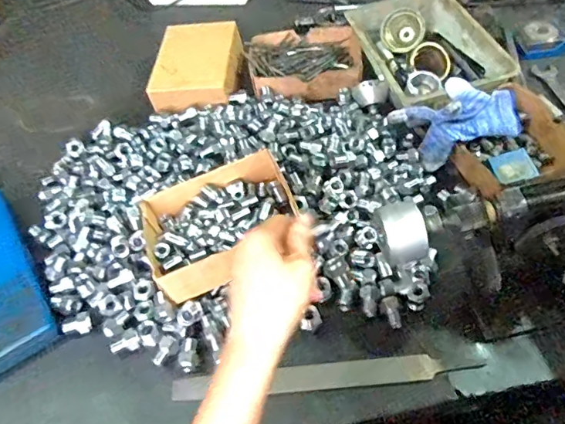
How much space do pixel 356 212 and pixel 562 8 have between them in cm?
59.9

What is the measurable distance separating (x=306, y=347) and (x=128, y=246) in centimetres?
23.0

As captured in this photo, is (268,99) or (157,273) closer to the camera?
(157,273)

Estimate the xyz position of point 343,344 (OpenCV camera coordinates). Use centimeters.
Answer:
(6.3, 13.5, 50.6)

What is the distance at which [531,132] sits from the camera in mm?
634

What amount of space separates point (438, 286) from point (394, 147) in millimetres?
209

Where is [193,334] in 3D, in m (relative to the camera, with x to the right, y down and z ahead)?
(-0.090, 0.124, 0.508)

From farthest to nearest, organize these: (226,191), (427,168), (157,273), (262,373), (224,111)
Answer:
1. (224,111)
2. (427,168)
3. (226,191)
4. (157,273)
5. (262,373)

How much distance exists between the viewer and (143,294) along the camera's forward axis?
0.537 meters

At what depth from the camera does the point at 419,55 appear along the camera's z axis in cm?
69.3

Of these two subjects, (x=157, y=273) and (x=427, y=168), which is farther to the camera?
(x=427, y=168)

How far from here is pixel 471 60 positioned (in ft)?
2.360

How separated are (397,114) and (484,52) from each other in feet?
0.631

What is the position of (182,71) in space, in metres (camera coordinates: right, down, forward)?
(-0.151, -0.213, 0.729)

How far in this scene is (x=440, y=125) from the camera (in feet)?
1.983

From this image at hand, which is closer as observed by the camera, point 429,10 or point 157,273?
point 157,273

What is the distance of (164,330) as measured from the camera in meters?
0.510

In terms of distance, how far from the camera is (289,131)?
0.657 m

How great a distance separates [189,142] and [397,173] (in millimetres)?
290

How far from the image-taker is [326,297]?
0.516 m

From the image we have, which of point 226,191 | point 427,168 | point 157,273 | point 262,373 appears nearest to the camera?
point 262,373

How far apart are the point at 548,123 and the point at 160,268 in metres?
0.503

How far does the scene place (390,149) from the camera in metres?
0.634
